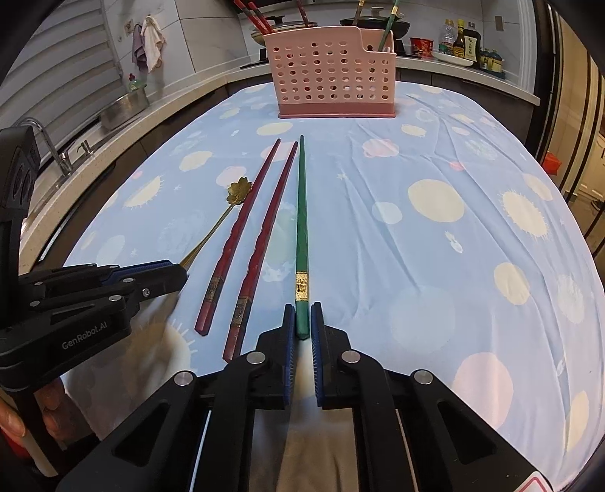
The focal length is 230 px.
**What distance is there between the green chopstick at pixel column 301, row 234 and pixel column 453, row 332?
A: 4.6 in
B: 9.4 in**
A

**Checking: how far is pixel column 318, row 53 from my camera right now?
A: 2.9 in
B: 9.2 in
C: 5.2 in**
B

**Is the distance from the camera to pixel column 397, row 131 smaller than the distance from the camera to the green chopstick at pixel column 301, row 234?
A: Yes
B: No**
B

**Is pixel column 196, row 432 more distant from the camera than 1 in?
A: Yes
B: No**
A

**i need the depth for pixel column 261, row 381
A: 2.8 in
B: 1.8 in**
A

**What's the camera's distance to pixel column 453, row 332?
A: 2.9 in
B: 5.8 in
C: 4.1 in**
C

**Find the real distance, not the image one, between pixel column 397, row 131 and pixel column 196, row 432.
A: 4.3 in
B: 7.5 in
C: 2.4 in
D: 13.0 in**
D

**Pixel column 216, row 298 — depth?
A: 5.5 in
B: 8.3 in**
A

